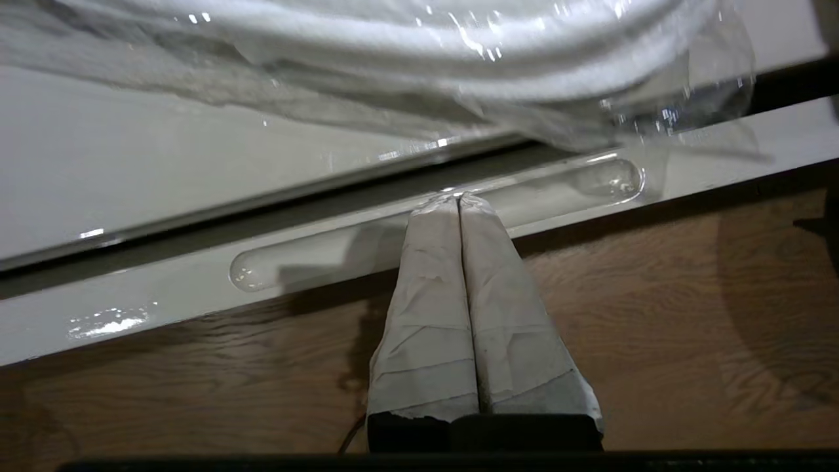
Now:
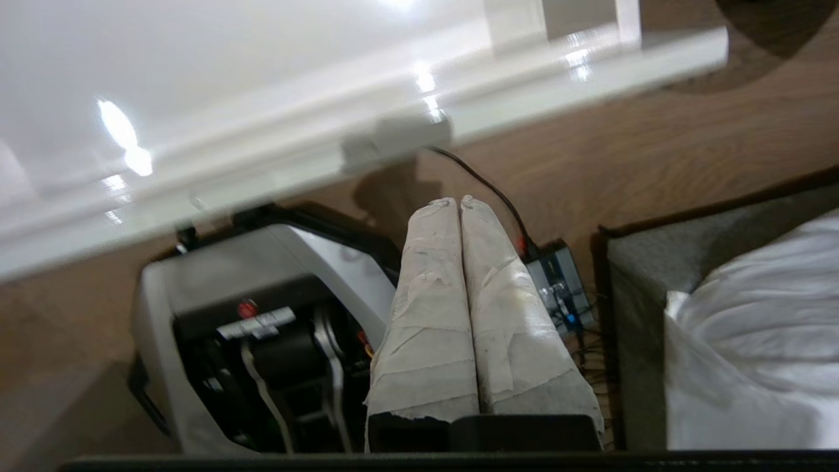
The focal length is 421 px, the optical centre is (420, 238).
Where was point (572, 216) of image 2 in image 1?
out of view
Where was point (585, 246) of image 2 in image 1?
out of view
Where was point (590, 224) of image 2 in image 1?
out of view
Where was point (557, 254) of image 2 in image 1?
out of view
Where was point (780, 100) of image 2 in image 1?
out of view
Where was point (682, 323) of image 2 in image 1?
out of view
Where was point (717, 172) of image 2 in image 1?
out of view
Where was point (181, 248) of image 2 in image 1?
out of view
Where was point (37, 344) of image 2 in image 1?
out of view
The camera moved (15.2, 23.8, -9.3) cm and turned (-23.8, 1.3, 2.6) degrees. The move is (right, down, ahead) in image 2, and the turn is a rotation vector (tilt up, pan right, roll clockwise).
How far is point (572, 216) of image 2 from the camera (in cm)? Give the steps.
In image 1: out of view, so can't triangulate
Depth by eye ≈ 90.9 cm
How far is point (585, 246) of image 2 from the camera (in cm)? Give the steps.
In image 1: out of view, so can't triangulate
Depth by eye ≈ 93.7 cm
